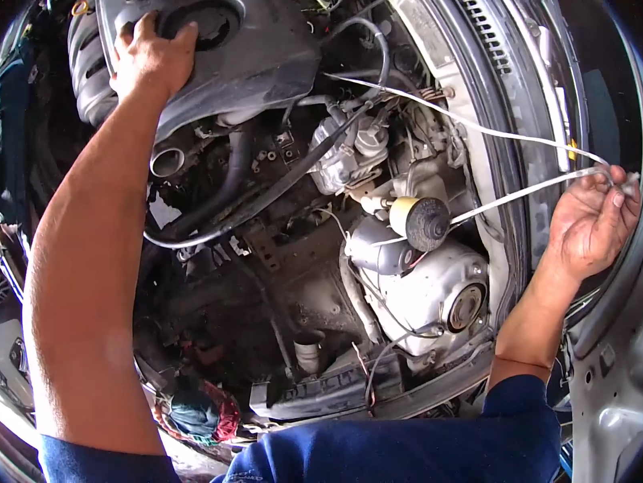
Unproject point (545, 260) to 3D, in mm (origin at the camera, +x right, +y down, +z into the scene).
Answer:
(253, 17, 192)

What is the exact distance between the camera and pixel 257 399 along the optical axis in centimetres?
36.7

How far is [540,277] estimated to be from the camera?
0.201 meters

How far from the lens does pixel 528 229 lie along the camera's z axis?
0.687ft

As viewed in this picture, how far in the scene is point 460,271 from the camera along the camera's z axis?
33.4 cm

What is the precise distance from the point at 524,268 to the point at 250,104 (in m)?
0.422

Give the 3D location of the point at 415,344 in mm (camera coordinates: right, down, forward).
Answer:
(154, 164, 355)

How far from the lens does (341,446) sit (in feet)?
0.779

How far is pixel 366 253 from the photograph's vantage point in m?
0.341

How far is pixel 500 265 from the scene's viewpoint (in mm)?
322

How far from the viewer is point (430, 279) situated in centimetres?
34.1

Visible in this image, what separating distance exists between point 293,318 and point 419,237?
349mm

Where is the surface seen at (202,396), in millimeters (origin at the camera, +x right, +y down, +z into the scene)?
(-221, 284, 353)

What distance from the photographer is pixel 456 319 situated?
0.339 metres
